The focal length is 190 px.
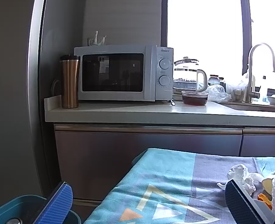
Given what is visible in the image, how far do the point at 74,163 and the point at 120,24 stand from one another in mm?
876

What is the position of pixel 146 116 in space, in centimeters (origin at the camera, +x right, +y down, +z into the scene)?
(3.2, 1.4, 64.5)

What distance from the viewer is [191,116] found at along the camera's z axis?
64.6 centimetres

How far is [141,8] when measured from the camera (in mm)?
1105

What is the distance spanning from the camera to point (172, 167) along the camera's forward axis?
0.407m

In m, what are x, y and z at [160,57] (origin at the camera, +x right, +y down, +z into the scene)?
(0.097, -0.240, 0.807)

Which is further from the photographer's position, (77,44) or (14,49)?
(77,44)

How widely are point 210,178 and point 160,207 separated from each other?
0.468 feet

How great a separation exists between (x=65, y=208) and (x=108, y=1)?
1.278 meters

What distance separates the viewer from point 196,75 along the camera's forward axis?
3.402ft

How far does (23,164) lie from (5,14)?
54.8 centimetres

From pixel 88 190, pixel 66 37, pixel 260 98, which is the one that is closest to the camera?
pixel 88 190

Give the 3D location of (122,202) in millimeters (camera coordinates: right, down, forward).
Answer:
(-25, 143, 279)

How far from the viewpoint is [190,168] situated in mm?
400

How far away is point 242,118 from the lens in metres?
0.646

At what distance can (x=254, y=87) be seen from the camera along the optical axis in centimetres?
113.4

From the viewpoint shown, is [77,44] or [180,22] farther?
[180,22]

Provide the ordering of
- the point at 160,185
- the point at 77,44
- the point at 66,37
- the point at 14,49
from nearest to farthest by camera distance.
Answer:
the point at 160,185 < the point at 14,49 < the point at 66,37 < the point at 77,44

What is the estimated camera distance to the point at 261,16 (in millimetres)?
1220

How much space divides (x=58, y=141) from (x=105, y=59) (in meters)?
0.398

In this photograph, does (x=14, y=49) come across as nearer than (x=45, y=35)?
Yes

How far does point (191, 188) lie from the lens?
31.9 cm

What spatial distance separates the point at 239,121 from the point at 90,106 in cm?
58.5
